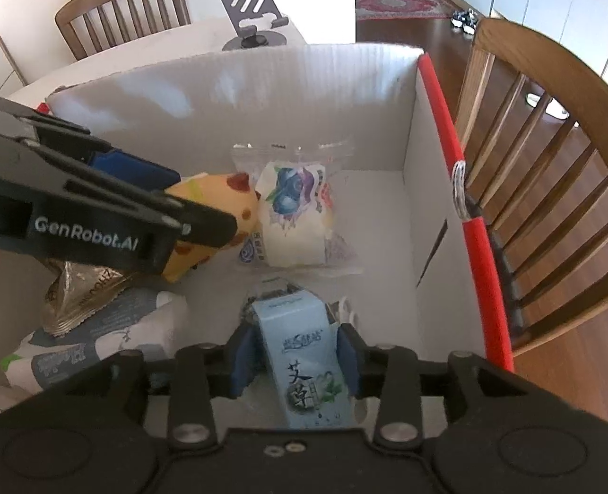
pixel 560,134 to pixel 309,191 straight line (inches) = 16.2
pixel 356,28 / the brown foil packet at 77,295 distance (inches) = 82.0
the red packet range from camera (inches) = No red packet visible.
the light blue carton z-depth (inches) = 4.9
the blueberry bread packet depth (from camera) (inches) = 7.3
